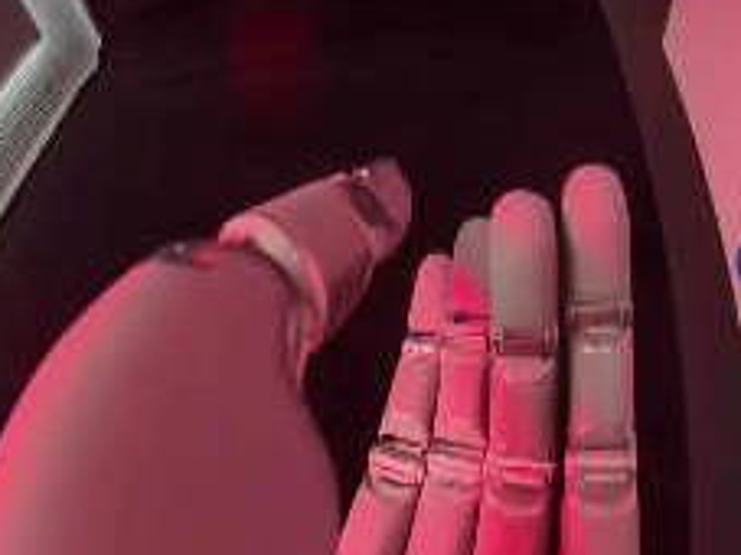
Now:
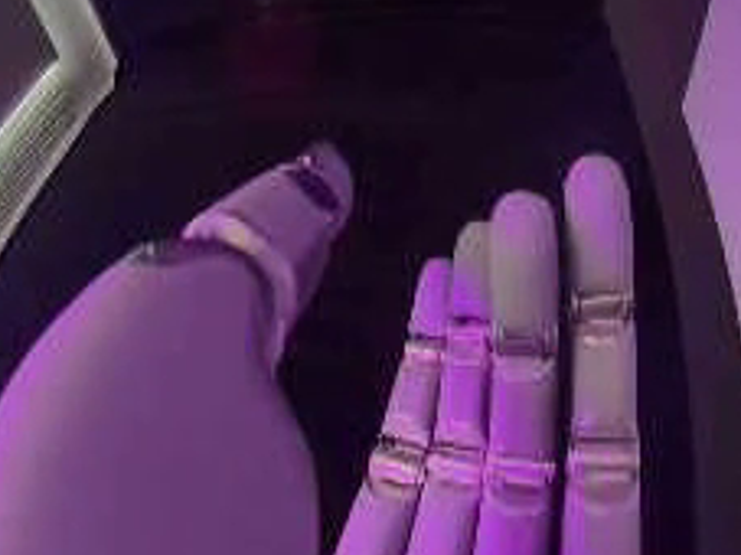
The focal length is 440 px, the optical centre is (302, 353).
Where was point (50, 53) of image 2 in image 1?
[33, 34]
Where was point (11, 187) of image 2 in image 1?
out of view
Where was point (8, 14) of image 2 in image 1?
out of view
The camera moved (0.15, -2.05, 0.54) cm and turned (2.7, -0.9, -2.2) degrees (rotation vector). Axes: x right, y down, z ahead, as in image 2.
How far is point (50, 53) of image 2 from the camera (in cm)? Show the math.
Same point in image 1: (33, 34)
Lens distortion: too large to triangulate
Depth ≈ 138.0 cm
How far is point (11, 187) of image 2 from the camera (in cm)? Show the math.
Same point in image 1: out of view, so can't triangulate
Depth ≈ 127.9 cm
